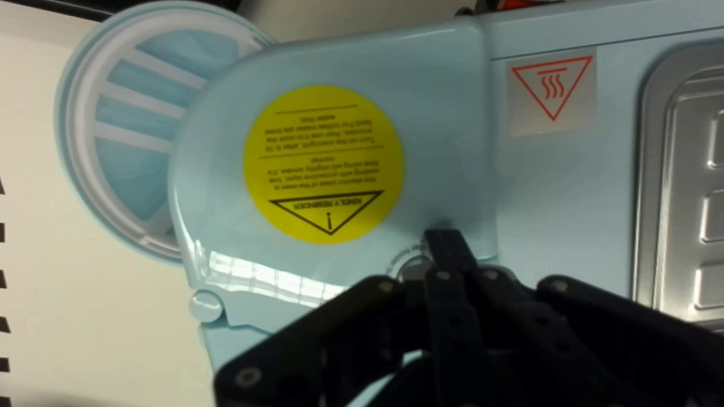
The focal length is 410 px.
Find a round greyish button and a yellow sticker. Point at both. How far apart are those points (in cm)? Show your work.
Round greyish button: at (413, 268), depth ≈ 17.4 cm
Yellow sticker: at (325, 164), depth ≈ 16.4 cm
Difference in the image plane ≈ 5.6 cm
Depth difference = 17.4 − 16.4 = 1.0 cm
Distance = √(difference in the image plane² + depth difference²) = √(5.6² + 1.0²) = 5.7 cm
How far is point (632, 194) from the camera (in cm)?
17.8
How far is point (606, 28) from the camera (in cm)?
15.8
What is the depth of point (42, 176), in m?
0.38
